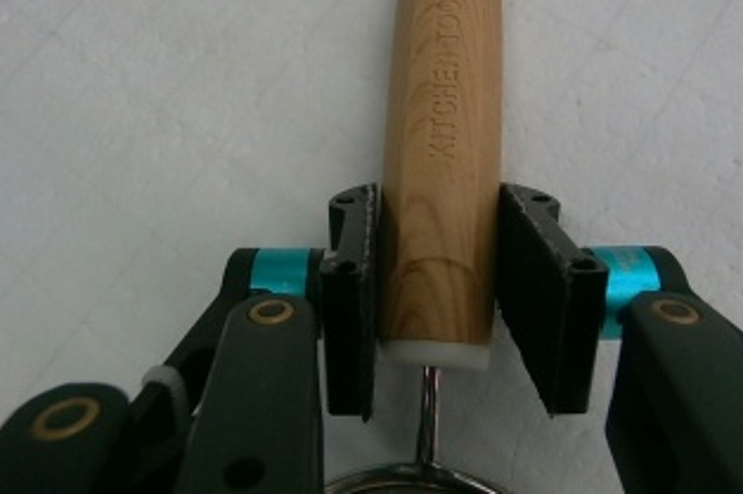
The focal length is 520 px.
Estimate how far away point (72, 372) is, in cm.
11.1
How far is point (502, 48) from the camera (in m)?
0.116
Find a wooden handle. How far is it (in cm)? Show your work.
Position in the image: (443, 131)
Edge pixels: (385, 143), (497, 148)
Size in pixels = √((497 - 385)² + (148 - 143)²) = 112 px
Actual size ≈ 2.0 cm
Depth = focal length · actual size / size in pixels = 520 · 2.0 / 112 = 9.3 cm
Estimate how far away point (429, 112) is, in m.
0.093
